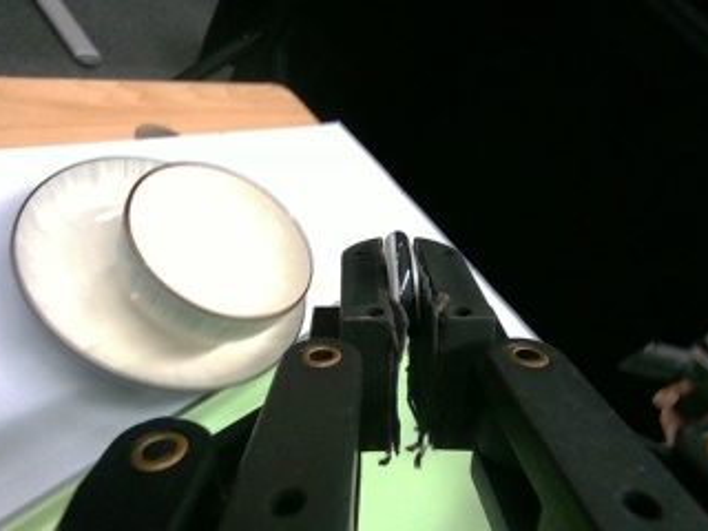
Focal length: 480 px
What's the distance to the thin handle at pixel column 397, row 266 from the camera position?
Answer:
About 9.8 cm
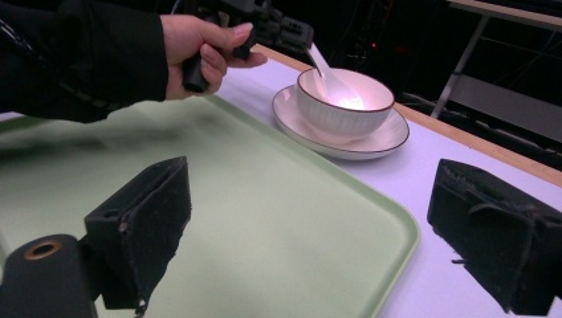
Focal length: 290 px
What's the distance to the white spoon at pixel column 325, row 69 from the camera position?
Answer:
About 37.4 cm
